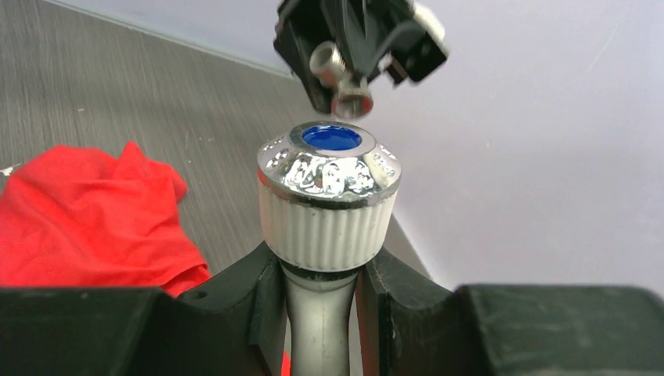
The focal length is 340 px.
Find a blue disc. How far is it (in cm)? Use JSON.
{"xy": [328, 137], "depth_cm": 9.4}
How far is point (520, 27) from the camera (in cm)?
58.3
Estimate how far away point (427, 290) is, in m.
0.08
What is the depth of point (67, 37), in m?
0.48
